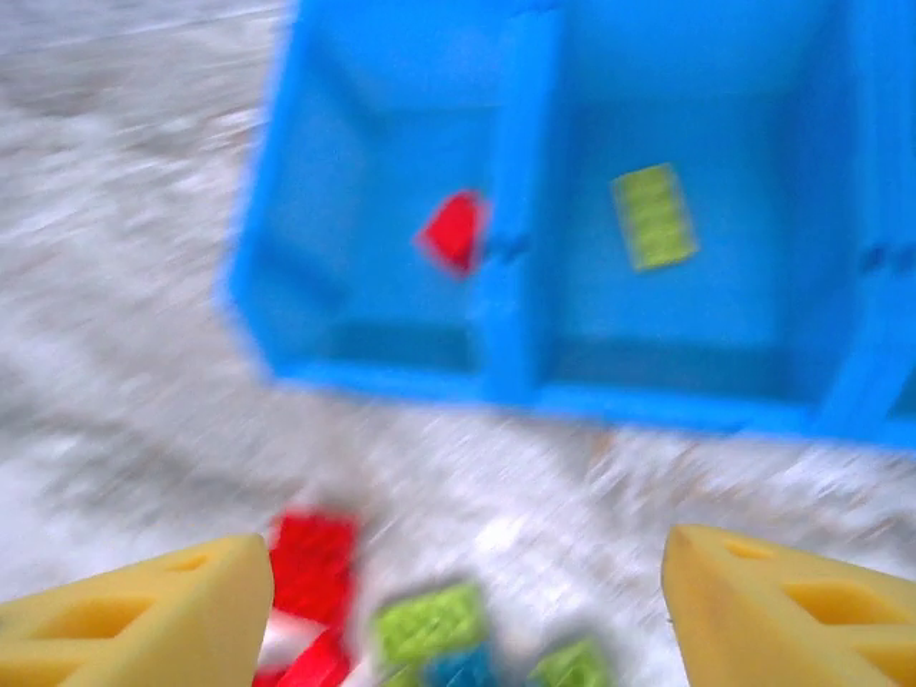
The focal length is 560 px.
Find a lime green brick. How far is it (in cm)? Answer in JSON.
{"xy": [654, 215], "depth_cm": 34.1}
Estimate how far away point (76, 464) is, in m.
0.431
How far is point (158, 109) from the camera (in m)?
0.505
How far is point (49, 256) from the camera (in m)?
0.497
